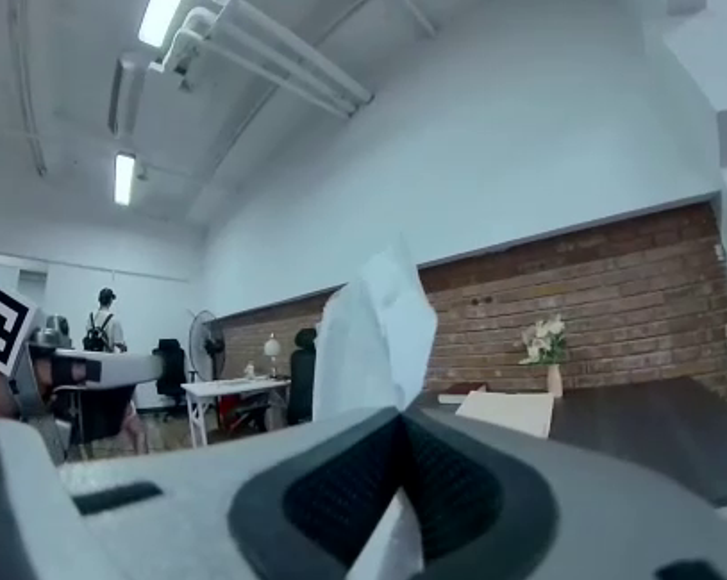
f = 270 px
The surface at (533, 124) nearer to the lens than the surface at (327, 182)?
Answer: yes
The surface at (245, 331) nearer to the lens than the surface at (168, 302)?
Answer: yes
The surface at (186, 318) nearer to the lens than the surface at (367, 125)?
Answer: no
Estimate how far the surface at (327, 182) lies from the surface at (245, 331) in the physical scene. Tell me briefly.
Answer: Around 2.04 metres, point to point.
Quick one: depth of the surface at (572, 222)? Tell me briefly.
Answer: Looks like 0.85 metres.
